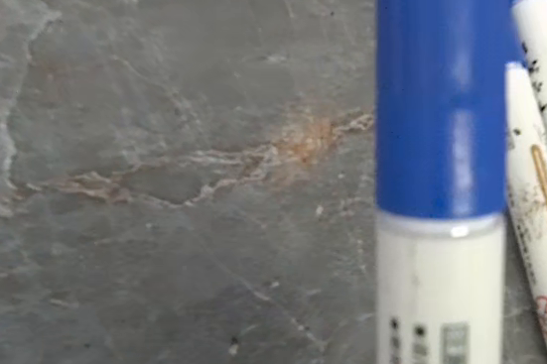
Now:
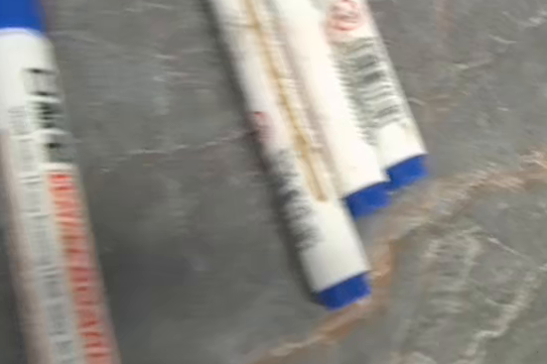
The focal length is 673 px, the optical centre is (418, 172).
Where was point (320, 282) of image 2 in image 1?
out of view
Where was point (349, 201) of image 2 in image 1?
out of view
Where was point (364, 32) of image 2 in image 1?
out of view
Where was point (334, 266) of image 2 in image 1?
out of view
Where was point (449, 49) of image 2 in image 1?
out of view
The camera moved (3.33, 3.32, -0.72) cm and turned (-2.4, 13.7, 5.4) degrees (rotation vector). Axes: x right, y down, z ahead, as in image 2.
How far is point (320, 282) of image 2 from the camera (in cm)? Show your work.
In image 1: out of view, so can't triangulate
Estimated depth ≈ 16.1 cm
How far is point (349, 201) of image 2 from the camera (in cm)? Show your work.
In image 1: out of view, so can't triangulate
Estimated depth ≈ 17.1 cm
